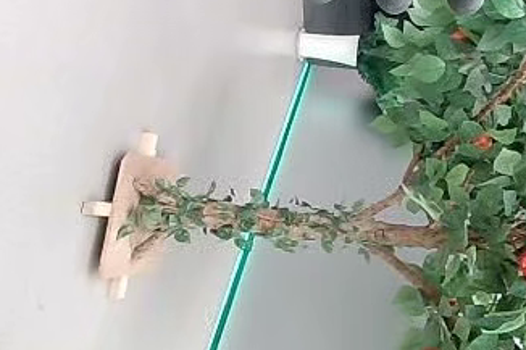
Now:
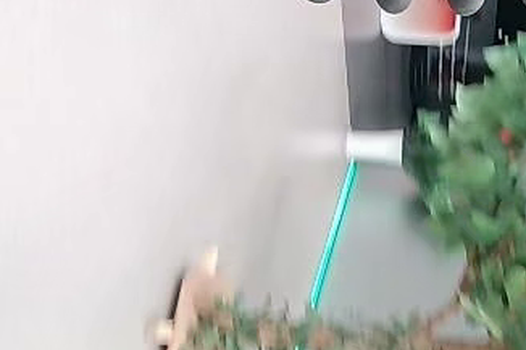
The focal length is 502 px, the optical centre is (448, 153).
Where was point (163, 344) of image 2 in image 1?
[103, 216]
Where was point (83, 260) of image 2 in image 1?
[7, 127]
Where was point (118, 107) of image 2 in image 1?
out of view
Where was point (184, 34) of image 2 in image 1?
out of view
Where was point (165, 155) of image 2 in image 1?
[93, 26]
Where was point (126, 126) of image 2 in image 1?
out of view
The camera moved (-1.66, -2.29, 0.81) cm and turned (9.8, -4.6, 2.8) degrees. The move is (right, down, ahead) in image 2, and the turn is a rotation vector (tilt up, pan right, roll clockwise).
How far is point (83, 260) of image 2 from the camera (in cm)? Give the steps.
Match in image 1: (7, 127)
Lens distortion: small
Without the rotation = (7, 127) rotated by (-9.8, 4.6, -2.8) degrees = (72, 232)
Shift in y = 232 - 260 = -28 px
Pixels from centre = 232 - 153 = 79 px
Depth = (focal length · move down - pixels from centre · move ahead) / shift = (502 · (-2.29) - 79 · 0.81) / (-28) = (-1149.58 - 63.99) / (-28) = -1213.57 / (-28) = 43.3 cm
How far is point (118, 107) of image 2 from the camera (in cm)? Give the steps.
Match in image 1: out of view, so can't triangulate
Estimated depth ≈ 47.4 cm
